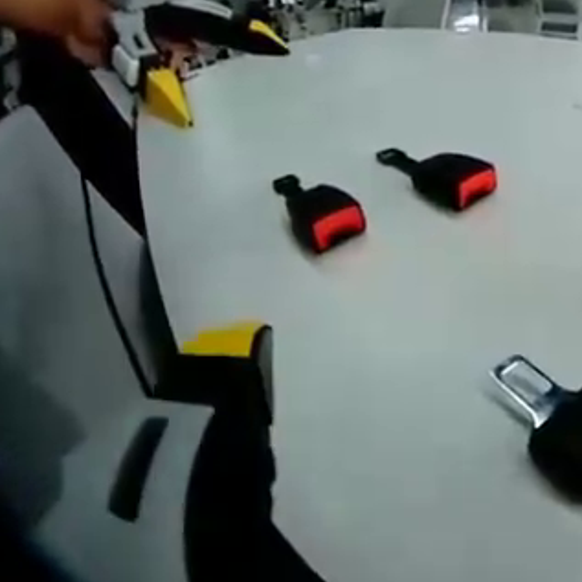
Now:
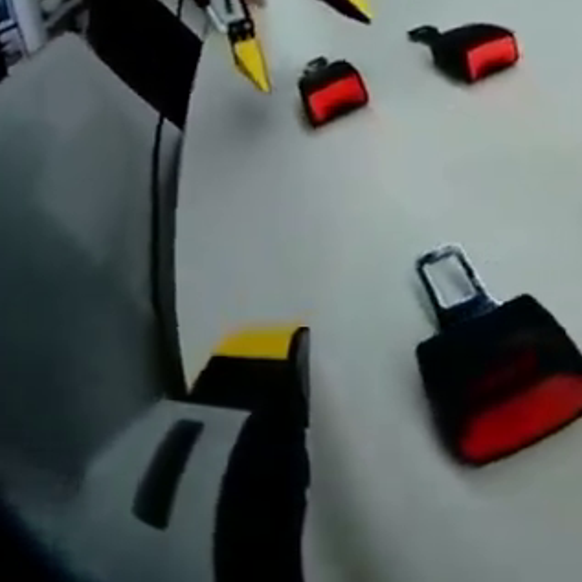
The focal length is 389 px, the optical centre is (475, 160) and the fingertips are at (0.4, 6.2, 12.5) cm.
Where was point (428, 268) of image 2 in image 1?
[504, 375]
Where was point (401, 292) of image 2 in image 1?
[479, 398]
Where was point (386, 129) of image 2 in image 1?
[390, 256]
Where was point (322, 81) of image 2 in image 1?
[320, 209]
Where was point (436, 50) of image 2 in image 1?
[414, 177]
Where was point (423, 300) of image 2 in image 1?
[505, 400]
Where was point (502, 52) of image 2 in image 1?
[483, 182]
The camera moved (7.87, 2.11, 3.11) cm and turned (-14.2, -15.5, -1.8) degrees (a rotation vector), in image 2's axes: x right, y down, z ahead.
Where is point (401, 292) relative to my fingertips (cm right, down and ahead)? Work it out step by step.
Same point in image 1: (479, 398)
Lens distortion: noticeable, but triangulation still works here
With the camera's turn undone = (479, 398) rotated by (14.2, 15.5, 1.8) degrees = (576, 288)
Parallax in x = 576 - 401 = 175 px
Pixels from centre = 576 - 475 = 101 px
Depth = (focal length × move right - pixels from centre × move ahead) / parallax = (389 × 7.87 - 101 × 3.11) / 175 = (3061.43 - 314.11) / 175 = 2747.32 / 175 = 15.7 cm
Right of the camera ≈ -3.2 cm
Down from the camera ≈ 5.6 cm
Offset = (right, down, depth) - fingertips = (-3.2, 5.6, 15.7) - (0.4, 6.2, 12.5) = (-3.6, -0.6, 3.2) cm
Is that point where the fingertips would close? no
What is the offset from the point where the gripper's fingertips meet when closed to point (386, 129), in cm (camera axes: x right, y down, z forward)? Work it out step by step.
Same point in image 1: (390, 256)
Lens distortion: small
With the camera's turn undone = (390, 256) rotated by (14.2, 15.5, 1.8) degrees = (497, 155)
Parallax in x = 497 - 386 = 111 px
Pixels from centre = 497 - 475 = 22 px
Depth = (focal length × move right - pixels from centre × move ahead) / parallax = (389 × 7.87 - 22 × 3.11) / 111 = (3061.43 - 68.42) / 111 = 2993.01 / 111 = 27.0 cm
Right of the camera ≈ -6.3 cm
Down from the camera ≈ -2.2 cm
Offset = (right, down, depth) - fingertips = (-6.3, -2.2, 27.0) - (0.4, 6.2, 12.5) = (-6.7, -8.4, 14.5) cm
Is that point where the fingertips would close? no
